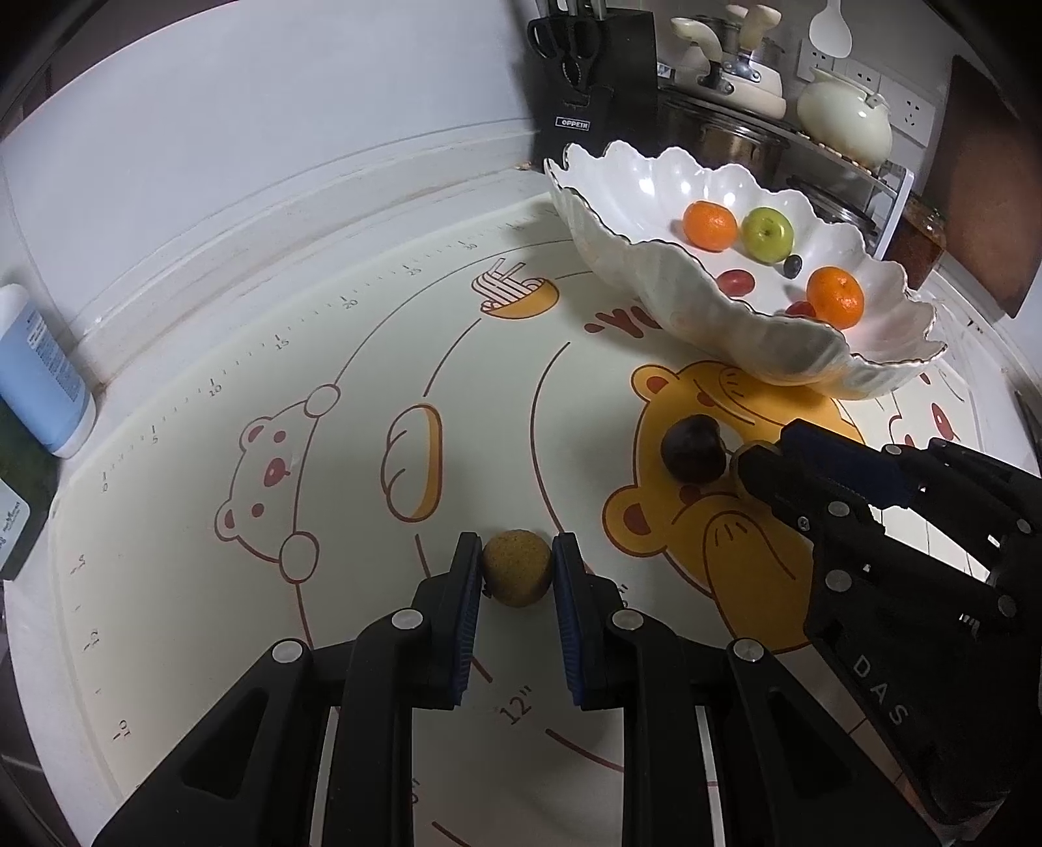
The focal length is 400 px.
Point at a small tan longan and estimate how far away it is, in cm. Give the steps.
Location: (515, 557)
Opposite edges: (515, 529), (519, 606)
Apparent span = √((519 - 515)² + (606 - 529)²) = 77 px
Actual span ≈ 2.3 cm
Depth = focal length · actual span / apparent span = 400 · 2.3 / 77 = 11.9 cm
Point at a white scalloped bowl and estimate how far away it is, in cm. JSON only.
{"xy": [620, 204], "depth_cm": 26.5}
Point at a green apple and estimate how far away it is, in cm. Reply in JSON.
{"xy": [765, 227], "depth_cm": 23.9}
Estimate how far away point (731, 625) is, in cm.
11.9
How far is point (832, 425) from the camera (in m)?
0.176
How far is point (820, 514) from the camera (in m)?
0.089
